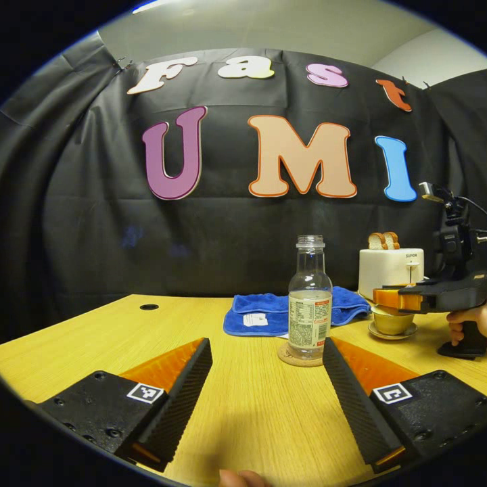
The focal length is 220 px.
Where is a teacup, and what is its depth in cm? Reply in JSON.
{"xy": [392, 322], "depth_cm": 28.6}
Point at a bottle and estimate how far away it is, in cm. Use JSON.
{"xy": [309, 301], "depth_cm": 25.9}
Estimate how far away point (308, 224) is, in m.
0.625
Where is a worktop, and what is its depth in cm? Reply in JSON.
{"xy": [256, 406], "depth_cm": 16.8}
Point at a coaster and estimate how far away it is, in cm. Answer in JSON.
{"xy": [299, 356], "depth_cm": 27.0}
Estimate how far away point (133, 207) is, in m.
0.572
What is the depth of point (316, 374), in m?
0.233
